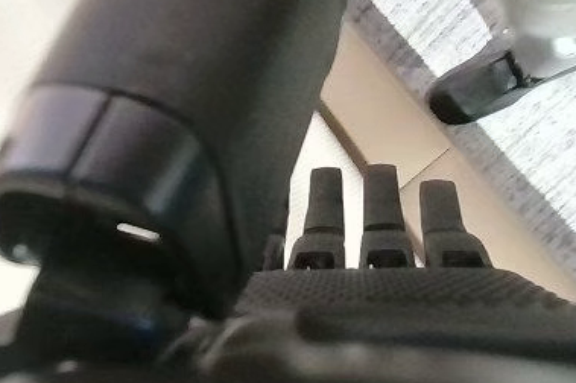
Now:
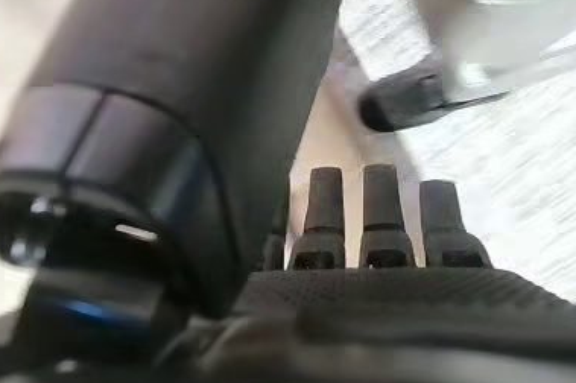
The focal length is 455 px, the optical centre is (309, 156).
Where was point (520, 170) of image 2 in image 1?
out of view
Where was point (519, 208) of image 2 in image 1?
out of view
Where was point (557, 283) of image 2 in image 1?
out of view
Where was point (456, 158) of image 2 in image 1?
[543, 147]
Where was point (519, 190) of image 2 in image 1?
out of view
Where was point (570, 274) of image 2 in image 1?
out of view
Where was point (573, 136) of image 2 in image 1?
out of view
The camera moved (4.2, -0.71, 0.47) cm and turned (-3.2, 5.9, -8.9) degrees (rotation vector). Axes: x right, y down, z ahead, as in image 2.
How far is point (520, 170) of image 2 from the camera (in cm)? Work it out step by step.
In image 1: out of view, so can't triangulate
Depth by eye ≈ 61.8 cm
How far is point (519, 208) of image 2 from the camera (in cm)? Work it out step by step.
In image 1: out of view, so can't triangulate
Depth by eye ≈ 62.3 cm
